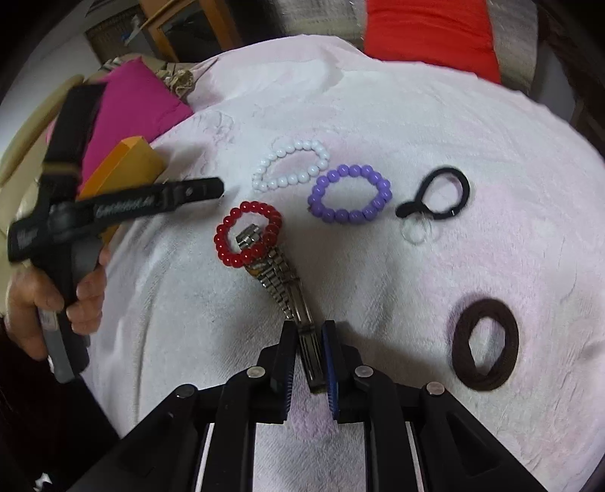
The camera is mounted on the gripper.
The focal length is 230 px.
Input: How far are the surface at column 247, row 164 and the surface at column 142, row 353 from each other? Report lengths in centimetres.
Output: 20.1cm
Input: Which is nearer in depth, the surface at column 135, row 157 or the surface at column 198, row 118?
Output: the surface at column 135, row 157
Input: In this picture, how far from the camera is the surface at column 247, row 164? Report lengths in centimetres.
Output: 21.4cm
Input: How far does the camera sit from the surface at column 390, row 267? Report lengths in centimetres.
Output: 12.7cm
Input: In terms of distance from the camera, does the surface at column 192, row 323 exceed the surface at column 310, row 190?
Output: no
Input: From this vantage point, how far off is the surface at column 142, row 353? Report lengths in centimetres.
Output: 14.5cm
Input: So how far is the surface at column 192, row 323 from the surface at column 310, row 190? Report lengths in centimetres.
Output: 13.1cm
